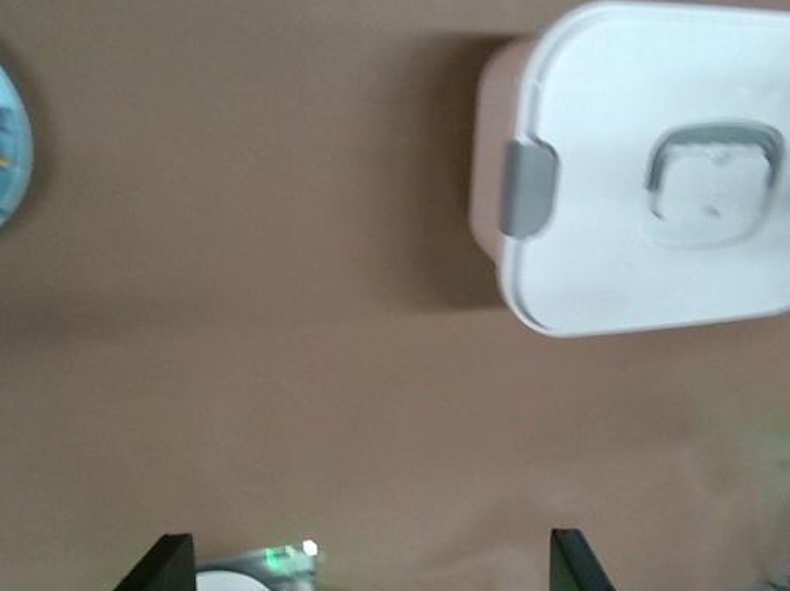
Find the left/right offset of the box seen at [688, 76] relative to the tips of the gripper. Answer in cm. Answer: I'd say 19.5 cm to the right.
50 cm forward along the gripper axis — would that still leave it short of the box? True or false? Answer: False.
